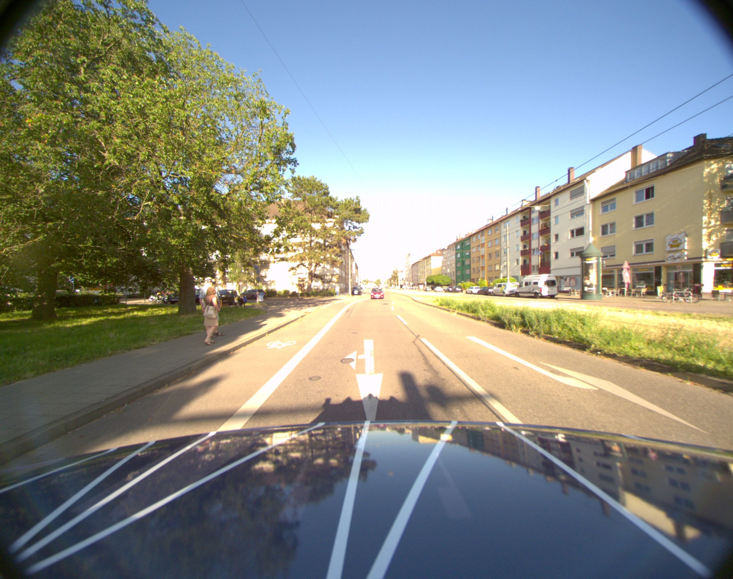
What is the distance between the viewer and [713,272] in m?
25.7

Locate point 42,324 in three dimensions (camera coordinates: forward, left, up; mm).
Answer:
(11541, 14574, -1440)

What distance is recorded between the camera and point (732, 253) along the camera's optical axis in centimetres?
2178

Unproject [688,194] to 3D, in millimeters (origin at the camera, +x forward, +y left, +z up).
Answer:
(23897, -29749, 9084)

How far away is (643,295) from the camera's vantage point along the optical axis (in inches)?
1096

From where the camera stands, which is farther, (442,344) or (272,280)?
(272,280)

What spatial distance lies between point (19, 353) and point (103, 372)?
318 centimetres

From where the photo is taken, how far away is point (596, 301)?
2266 centimetres

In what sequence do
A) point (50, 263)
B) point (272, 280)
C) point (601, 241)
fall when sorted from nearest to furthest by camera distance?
point (50, 263), point (601, 241), point (272, 280)

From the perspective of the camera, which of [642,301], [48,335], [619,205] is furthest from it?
[619,205]

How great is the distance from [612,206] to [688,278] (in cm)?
1164

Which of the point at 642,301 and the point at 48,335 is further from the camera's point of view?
the point at 642,301

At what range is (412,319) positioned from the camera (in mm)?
12502

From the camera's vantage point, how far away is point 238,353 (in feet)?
22.5

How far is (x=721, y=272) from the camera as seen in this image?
26.2 meters

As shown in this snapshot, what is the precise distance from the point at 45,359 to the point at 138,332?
3.75 meters

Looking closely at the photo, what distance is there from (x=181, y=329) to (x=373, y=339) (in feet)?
21.3

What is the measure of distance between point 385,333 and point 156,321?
10.6 m

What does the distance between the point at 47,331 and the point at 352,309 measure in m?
13.8

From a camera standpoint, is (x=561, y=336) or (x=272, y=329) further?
(x=272, y=329)

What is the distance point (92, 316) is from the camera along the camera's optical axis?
1520cm

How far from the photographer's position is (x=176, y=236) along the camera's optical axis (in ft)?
28.5

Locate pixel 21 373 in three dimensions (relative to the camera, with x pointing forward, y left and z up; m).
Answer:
(4.58, 6.16, -1.45)
